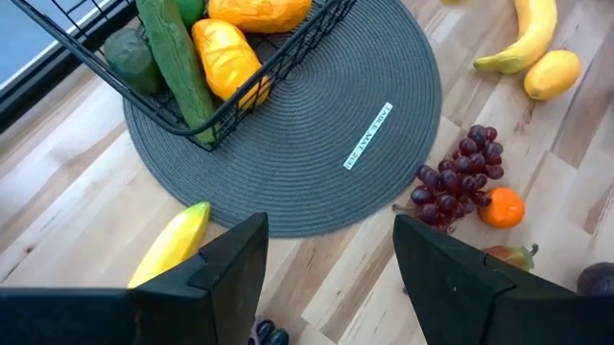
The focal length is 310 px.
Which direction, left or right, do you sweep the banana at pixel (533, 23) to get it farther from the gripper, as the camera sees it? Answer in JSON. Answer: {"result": "right"}
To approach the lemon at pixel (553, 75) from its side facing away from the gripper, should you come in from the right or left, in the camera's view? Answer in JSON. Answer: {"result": "right"}
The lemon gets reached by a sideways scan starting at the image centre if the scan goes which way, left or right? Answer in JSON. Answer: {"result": "right"}
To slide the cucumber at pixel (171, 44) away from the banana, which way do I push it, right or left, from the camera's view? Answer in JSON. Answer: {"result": "left"}
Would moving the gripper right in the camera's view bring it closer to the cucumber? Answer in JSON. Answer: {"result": "no"}
